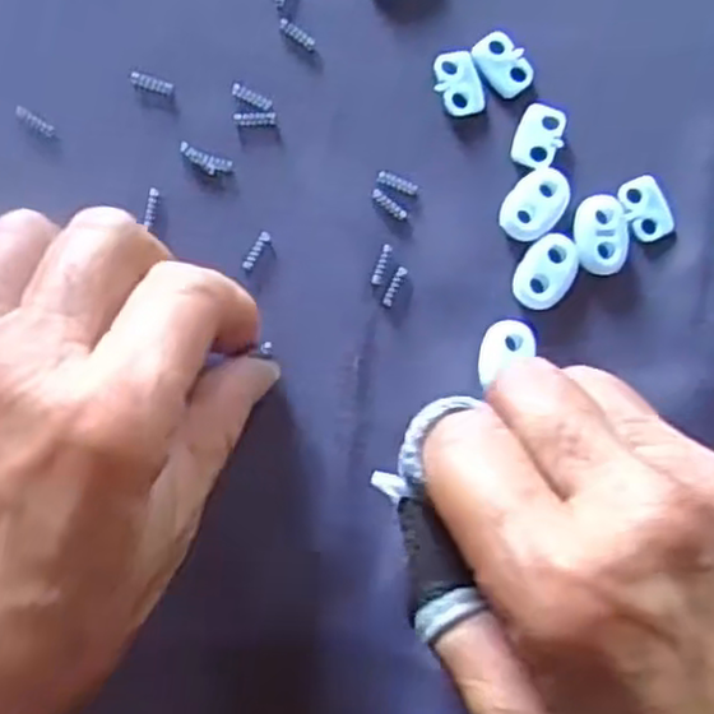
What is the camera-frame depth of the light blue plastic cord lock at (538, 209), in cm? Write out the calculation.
Edges: (561, 173), (507, 235)
Real size across the view ≈ 2.4 cm
Size in pixels = √((561 - 507)² + (235 - 173)²) = 82 px
Focal length ≈ 930 px
Depth = focal length · real size / size in pixels = 930 · 2.4 / 82 = 27.2 cm
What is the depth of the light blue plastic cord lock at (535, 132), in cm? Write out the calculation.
Edges: (538, 103), (538, 168)
Real size across the view ≈ 1.9 cm
Size in pixels = 168 - 103 = 65 px
Depth = focal length · real size / size in pixels = 930 · 1.9 / 65 = 27.2 cm
